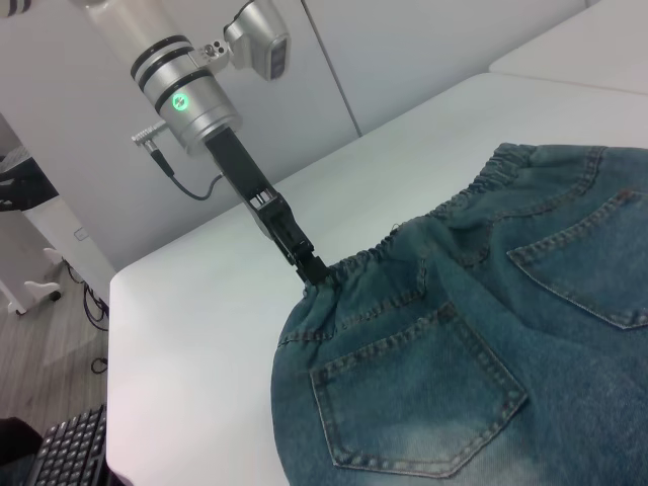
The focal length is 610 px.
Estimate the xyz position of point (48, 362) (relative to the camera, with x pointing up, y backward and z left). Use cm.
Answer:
(-44.7, -233.5, 106.6)

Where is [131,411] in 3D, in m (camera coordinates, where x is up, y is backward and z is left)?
(-0.142, -0.525, 0.170)

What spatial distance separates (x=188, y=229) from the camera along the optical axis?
864mm

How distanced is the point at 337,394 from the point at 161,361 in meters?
0.225

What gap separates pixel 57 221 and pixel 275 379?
57.67 inches

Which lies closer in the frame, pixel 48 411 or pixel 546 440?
pixel 546 440

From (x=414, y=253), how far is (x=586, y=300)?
0.151 meters

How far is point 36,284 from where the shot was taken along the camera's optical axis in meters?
2.981

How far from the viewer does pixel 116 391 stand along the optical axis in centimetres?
56.6

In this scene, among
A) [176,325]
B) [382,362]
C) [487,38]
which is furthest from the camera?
[487,38]

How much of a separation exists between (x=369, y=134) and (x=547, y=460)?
622 mm

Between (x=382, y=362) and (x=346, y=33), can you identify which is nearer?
(x=382, y=362)

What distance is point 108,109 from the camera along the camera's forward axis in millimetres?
764

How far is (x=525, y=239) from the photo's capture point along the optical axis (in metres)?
0.457

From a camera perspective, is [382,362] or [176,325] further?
[176,325]

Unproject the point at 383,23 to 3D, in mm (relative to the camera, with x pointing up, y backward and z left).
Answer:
(290, -810, -69)

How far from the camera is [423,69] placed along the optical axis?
85.9cm

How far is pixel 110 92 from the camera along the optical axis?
755 millimetres

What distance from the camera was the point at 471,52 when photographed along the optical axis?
871 mm

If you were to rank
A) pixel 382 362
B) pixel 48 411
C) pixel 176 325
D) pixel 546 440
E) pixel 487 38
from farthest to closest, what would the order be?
pixel 48 411 → pixel 487 38 → pixel 176 325 → pixel 382 362 → pixel 546 440

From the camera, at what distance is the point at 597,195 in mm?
459

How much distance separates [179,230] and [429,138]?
370 millimetres

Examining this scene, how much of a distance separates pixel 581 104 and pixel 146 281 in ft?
1.774
